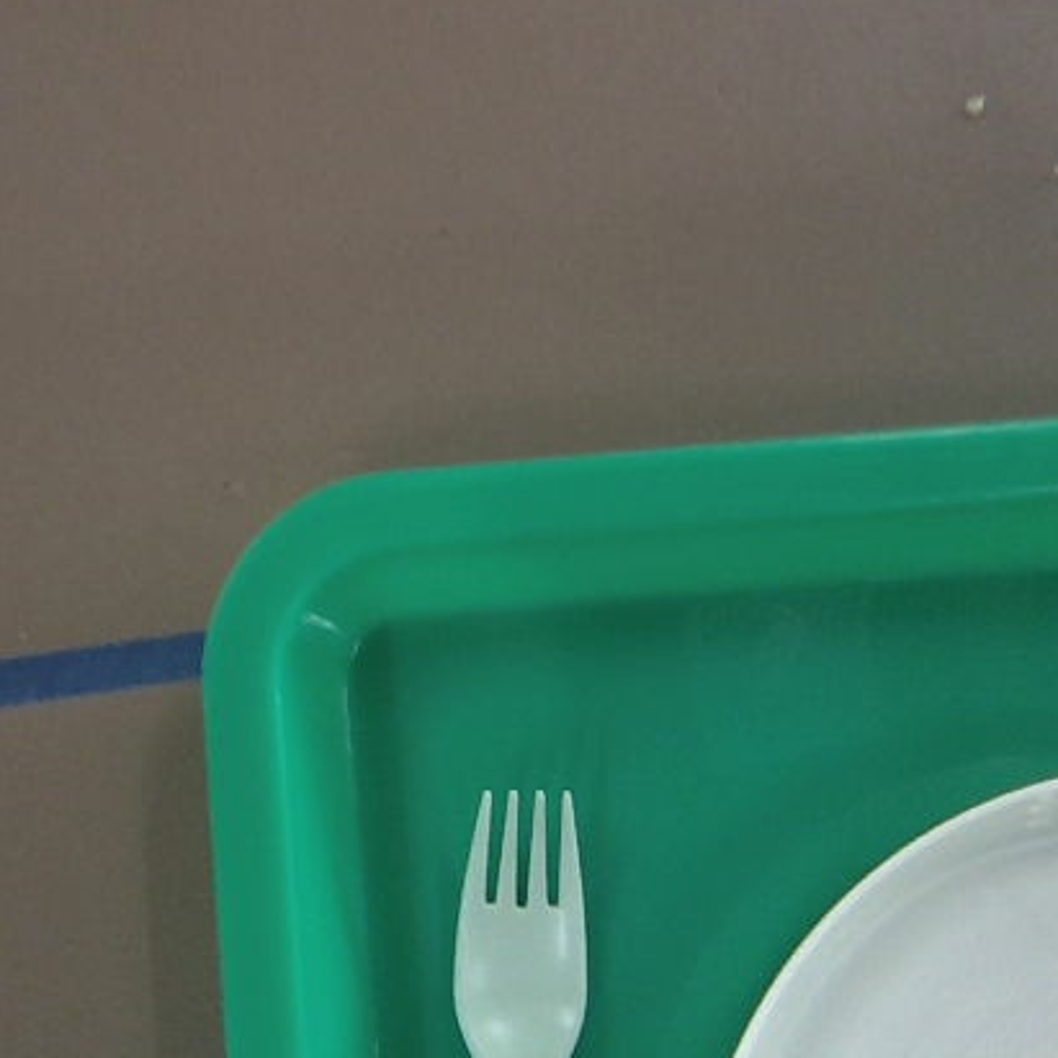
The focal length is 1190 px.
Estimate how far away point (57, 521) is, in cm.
25.4
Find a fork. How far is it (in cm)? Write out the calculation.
Location: (521, 948)
Edge pixels: (454, 975), (585, 975)
Size in the image = 585 − 454 = 131 px
Actual size ≈ 2.6 cm
Distance = focal length × actual size ÷ size in the image = 1190 × 2.6 ÷ 131 = 23.6 cm
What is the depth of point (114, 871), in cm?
24.5
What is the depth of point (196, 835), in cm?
24.5
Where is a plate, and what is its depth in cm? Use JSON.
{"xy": [1012, 994], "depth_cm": 23.0}
